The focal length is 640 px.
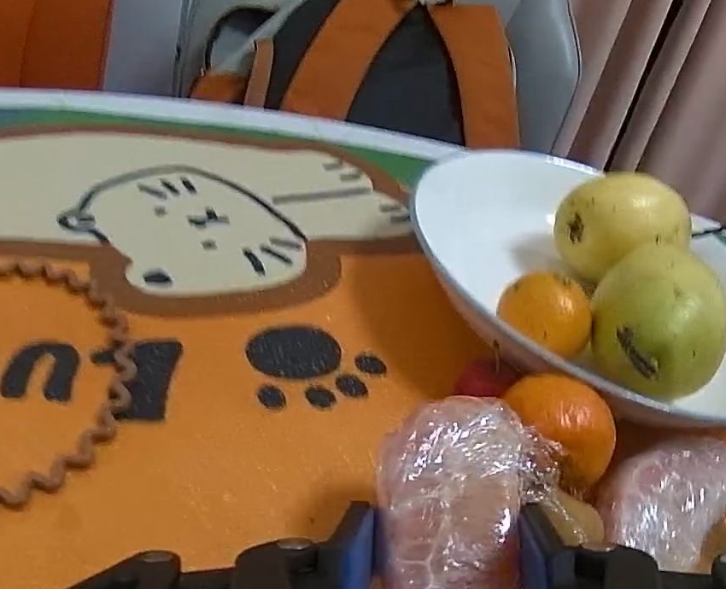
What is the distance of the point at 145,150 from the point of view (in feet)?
1.15

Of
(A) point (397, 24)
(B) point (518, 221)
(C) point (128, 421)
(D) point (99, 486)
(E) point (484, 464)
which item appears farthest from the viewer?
(A) point (397, 24)

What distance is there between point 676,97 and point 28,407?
5.366ft

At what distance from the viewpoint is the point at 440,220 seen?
0.923ft

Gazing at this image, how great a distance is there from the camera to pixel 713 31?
131.6 centimetres

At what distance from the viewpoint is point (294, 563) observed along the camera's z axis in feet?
0.32

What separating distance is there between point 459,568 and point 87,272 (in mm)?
205

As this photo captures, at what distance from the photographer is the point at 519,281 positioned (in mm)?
247

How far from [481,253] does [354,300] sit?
2.63 inches

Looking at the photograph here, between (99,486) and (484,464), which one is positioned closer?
(484,464)

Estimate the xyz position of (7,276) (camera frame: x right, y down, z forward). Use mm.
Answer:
(-154, -12, 244)

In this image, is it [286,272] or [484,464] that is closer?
[484,464]

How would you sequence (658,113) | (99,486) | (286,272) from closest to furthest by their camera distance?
(99,486), (286,272), (658,113)

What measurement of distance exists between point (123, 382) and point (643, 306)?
191mm

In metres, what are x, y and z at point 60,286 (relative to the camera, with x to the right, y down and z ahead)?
(-0.127, -0.006, 0.246)

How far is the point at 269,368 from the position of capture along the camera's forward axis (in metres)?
0.23

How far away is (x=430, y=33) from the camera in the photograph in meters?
0.66

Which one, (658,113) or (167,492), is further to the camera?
(658,113)

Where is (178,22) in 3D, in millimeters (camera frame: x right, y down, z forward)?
(-298, -429, 909)

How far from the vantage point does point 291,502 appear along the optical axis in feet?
0.62

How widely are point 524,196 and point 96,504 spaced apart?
26.4 centimetres

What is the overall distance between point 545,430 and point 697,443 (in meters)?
0.08

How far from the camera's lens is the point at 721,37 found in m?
1.32
